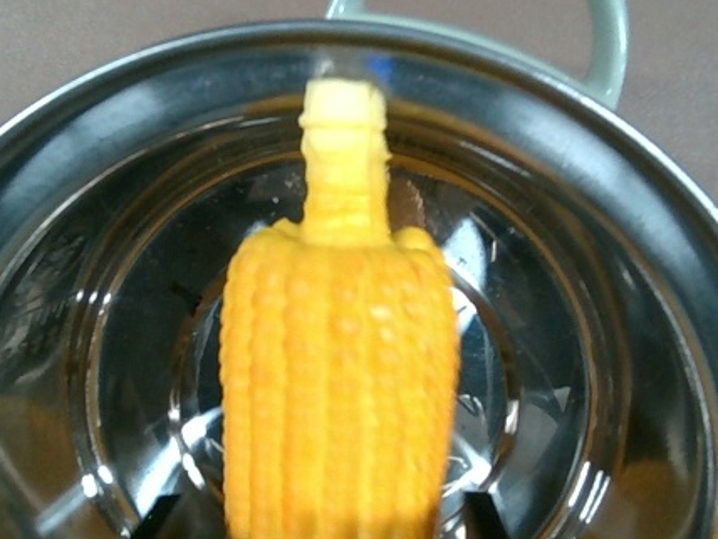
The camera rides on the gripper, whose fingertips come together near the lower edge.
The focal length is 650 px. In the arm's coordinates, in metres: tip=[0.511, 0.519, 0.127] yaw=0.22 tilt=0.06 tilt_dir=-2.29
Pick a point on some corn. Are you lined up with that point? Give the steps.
Corn: pixel (336, 429)
Where the gripper would land: (327, 514)
Offset right in the picture ≈ 0.004 m
Offset up in the picture ≈ 0.028 m
Picture right, in the arm's axes = (cos(yaw), sin(yaw)) = (cos(0.22), sin(0.22)) = (0.976, 0.218)
Picture up, in the arm's axes = (-sin(yaw), cos(yaw)) = (-0.218, 0.976)
Move = offset right × picture right + offset up × picture up = 0.004 × (0.976, 0.218) + 0.028 × (-0.218, 0.976) = (-0.002, 0.028) m
Target = tip + move = (0.511, 0.519) + (-0.002, 0.028) = (0.509, 0.547) m
Distance to move = √((-0.002)² + 0.028²) = 0.028 m
Lined up (within 0.02 m)? 0.028 ≥ 0.02, so no
